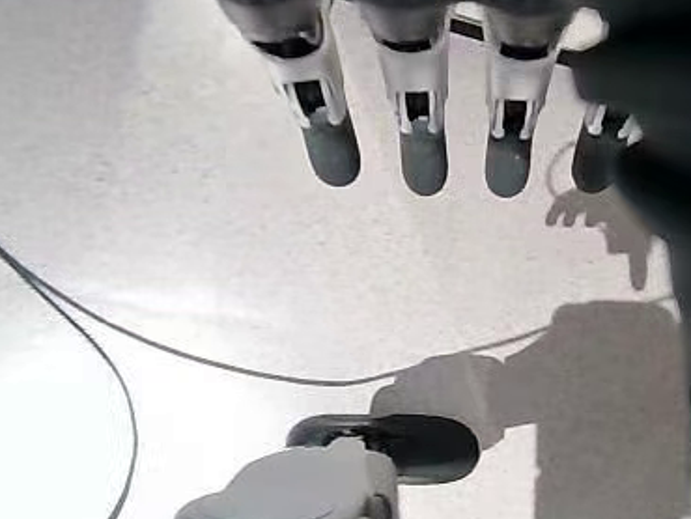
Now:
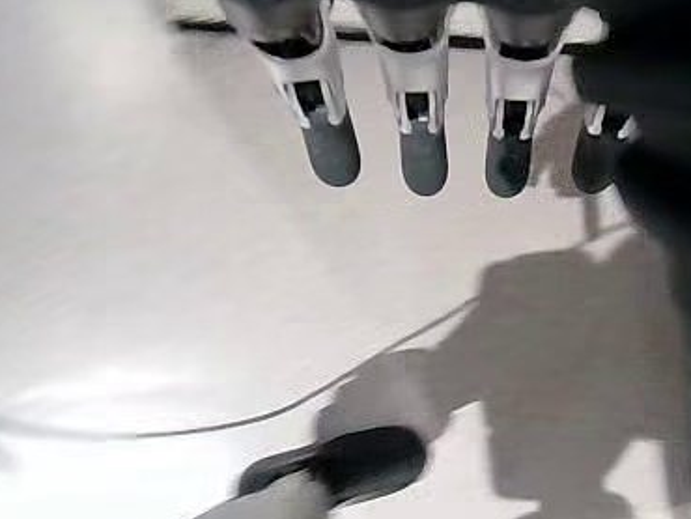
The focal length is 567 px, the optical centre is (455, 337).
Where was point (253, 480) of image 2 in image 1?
[309, 432]
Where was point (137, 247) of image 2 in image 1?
[264, 186]
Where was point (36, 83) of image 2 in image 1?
[215, 14]
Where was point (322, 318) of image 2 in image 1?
[414, 296]
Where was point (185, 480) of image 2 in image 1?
[250, 415]
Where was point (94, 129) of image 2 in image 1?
[255, 68]
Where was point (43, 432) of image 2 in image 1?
[137, 334]
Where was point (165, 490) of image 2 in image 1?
[229, 419]
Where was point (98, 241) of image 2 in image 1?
[231, 172]
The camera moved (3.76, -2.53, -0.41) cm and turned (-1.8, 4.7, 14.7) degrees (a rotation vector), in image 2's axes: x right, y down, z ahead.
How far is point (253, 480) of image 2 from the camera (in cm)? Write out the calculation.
Same point in image 1: (309, 432)
Lens distortion: small
Corrected for the turn = (309, 432) rotated by (1.8, -4.7, -14.7) degrees = (287, 456)
Parallax in x = 287 - 253 = 34 px
Pixels from centre = 287 - 455 = -168 px
Depth = (focal length * move right - pixels from centre * move ahead) / parallax = (567 * 3.76 - (-168) * (-0.41)) / 34 = (2131.92 - 68.88) / 34 = 2063.04 / 34 = 60.7 cm
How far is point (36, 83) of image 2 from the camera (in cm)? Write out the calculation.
Same point in image 1: (215, 14)
Lens distortion: too large to triangulate
Estimated depth ~ 59.7 cm
